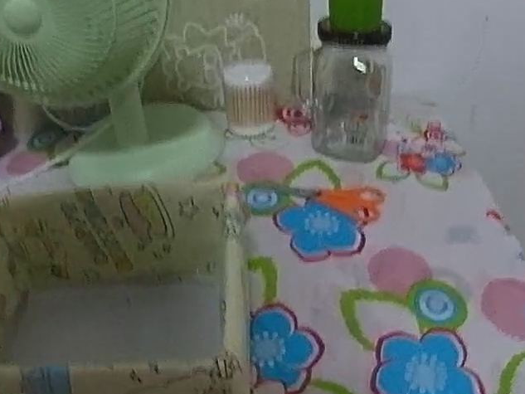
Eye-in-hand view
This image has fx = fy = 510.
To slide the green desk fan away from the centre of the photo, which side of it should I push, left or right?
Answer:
Right.
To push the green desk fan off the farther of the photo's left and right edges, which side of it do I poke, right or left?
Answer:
Left.
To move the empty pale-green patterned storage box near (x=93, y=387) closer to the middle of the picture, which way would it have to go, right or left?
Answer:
Right.
